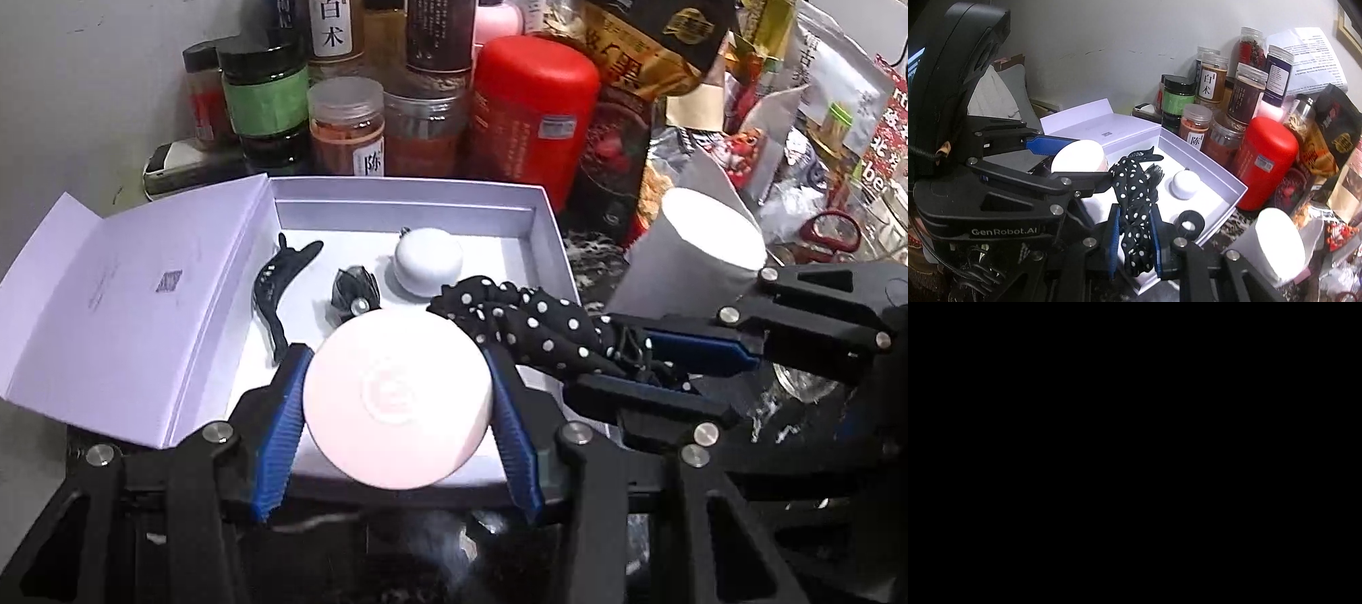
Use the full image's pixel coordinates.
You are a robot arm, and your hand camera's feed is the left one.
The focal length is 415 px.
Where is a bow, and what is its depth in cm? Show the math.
Position in the image: (355, 289)
Edge pixels: (332, 297), (377, 284)
Span in pixels = √((377 - 332)² + (297 - 284)²) = 47 px
Physical span ≈ 3.1 cm
Distance from the camera = focal length × physical span / span in pixels = 415 × 3.1 / 47 = 27.4 cm
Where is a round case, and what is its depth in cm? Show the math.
Position in the image: (429, 260)
Edge pixels: (392, 263), (463, 263)
Span in pixels = 463 - 392 = 71 px
Physical span ≈ 5.0 cm
Distance from the camera = focal length × physical span / span in pixels = 415 × 5.0 / 71 = 29.2 cm
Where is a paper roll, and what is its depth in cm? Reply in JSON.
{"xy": [696, 255], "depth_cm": 17.2}
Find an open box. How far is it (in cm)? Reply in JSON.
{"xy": [413, 208], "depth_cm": 33.6}
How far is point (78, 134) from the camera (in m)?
0.372
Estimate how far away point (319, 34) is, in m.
0.308
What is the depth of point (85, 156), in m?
0.392
